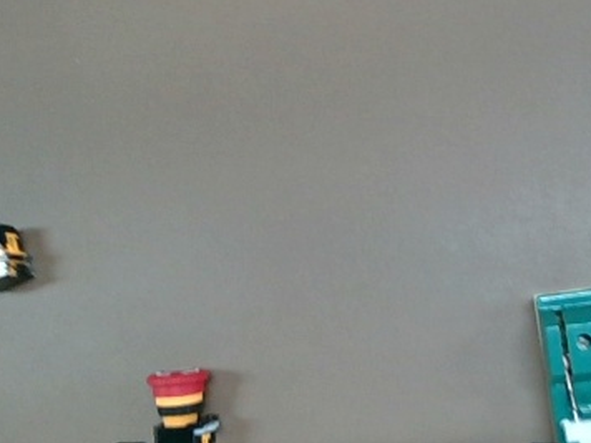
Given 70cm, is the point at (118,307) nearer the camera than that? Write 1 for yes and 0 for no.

1

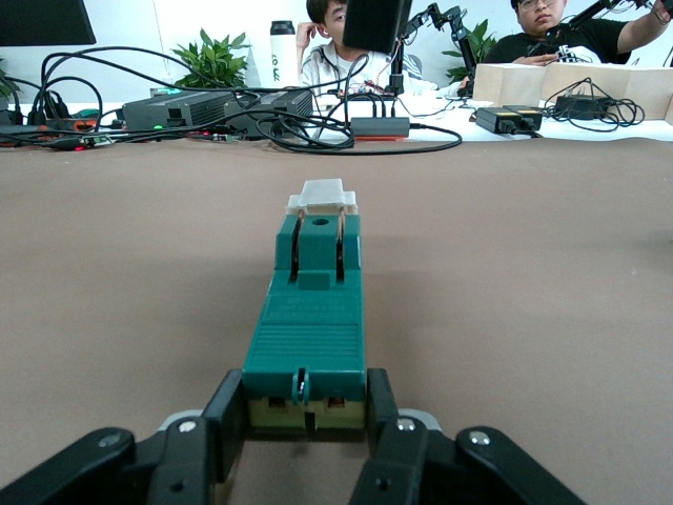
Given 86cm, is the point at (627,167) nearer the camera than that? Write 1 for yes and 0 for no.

1

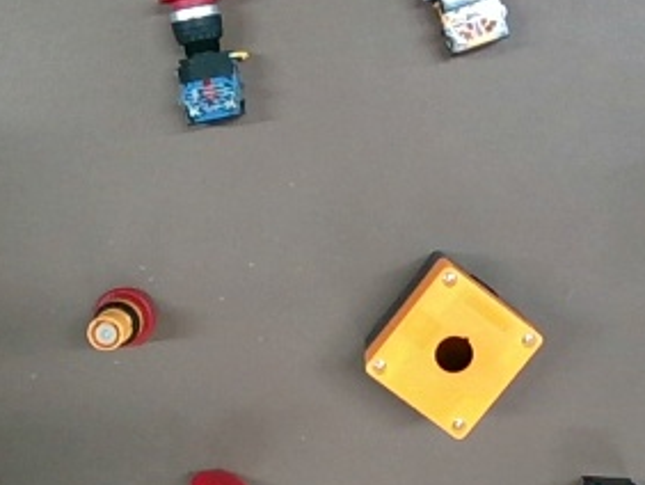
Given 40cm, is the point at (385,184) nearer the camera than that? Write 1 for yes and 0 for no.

0

